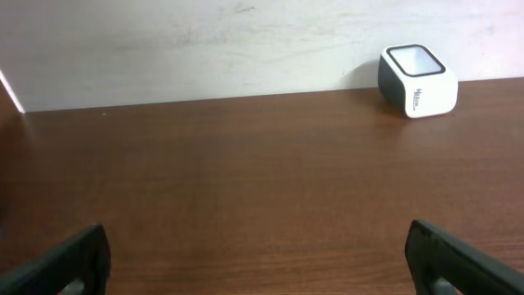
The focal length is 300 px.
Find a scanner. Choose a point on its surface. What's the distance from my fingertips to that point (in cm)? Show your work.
Where the fingertips would meet: at (256, 238), depth ≈ 9.5 cm
Scanner: at (417, 79), depth ≈ 47.4 cm
Ahead = object depth - fingertip depth = 47.4 - 9.5 = 37.9 cm
Right of the fingertips ≈ 24.9 cm
Down from the fingertips ≈ -11.6 cm
Total distance = √(ahead² + right² + down²) = √(37.9² + 24.9² + (-11.6)²) = 46.8 cm
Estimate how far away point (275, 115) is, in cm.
55.0
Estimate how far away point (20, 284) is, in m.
0.061
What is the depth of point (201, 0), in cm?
55.8
